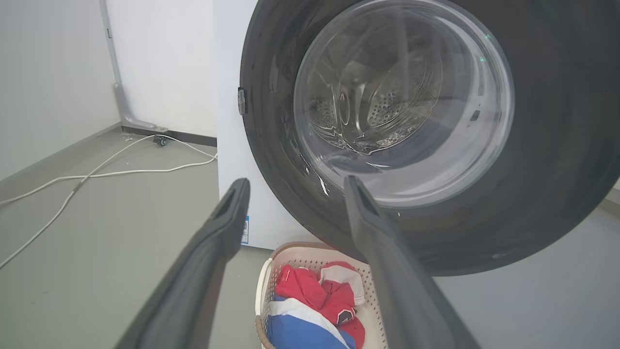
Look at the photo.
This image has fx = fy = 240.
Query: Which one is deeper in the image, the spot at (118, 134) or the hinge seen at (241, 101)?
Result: spot at (118, 134)
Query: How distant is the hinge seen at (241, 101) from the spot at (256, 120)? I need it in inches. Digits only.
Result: 1.7
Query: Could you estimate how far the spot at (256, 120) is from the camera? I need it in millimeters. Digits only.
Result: 440
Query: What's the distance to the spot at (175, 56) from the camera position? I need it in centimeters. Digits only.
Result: 98.0
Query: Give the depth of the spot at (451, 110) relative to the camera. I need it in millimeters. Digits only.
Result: 453
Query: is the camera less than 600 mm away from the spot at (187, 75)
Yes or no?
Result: no
